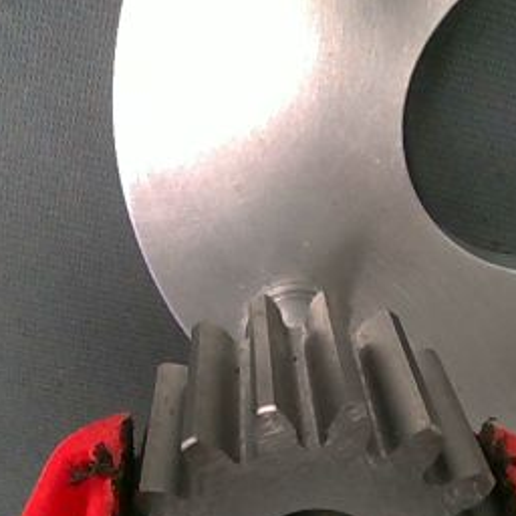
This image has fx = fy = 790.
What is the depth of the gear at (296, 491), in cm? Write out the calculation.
Actual size ~ 3.5 cm
Opposite edges: (142, 491), (488, 491)
Apparent size = 488 - 142 = 346 px
Depth = focal length * actual size / apparent size = 790 * 3.5 / 346 = 8.0 cm
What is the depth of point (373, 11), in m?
0.116
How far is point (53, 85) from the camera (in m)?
0.124
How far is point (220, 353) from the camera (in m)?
0.093
